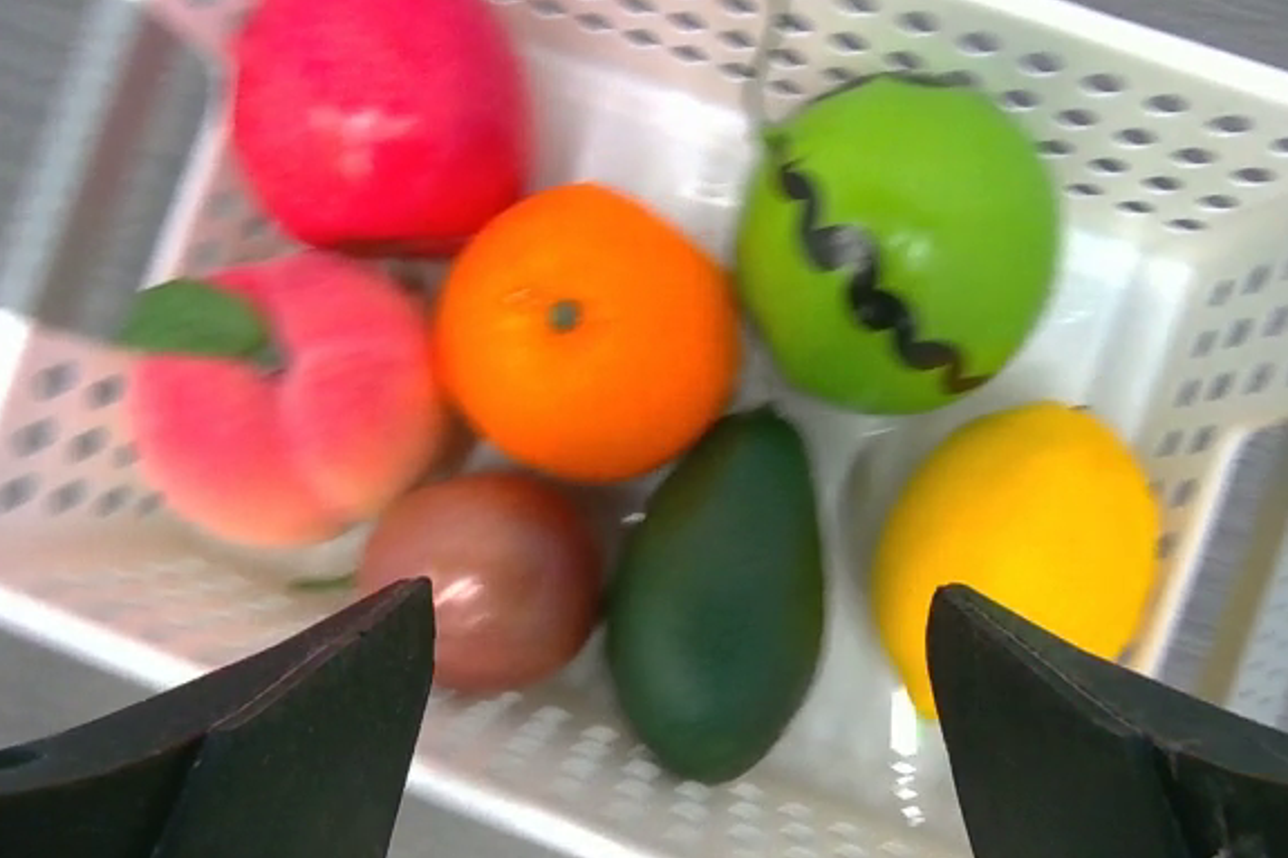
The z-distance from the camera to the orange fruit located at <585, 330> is 20.1 cm.
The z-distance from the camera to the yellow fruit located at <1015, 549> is 20.6 cm.
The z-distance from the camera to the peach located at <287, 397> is 21.1 cm.
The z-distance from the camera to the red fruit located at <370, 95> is 20.4 cm.
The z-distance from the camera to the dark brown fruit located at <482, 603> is 21.6 cm.
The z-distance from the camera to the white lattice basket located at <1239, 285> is 23.5 cm.
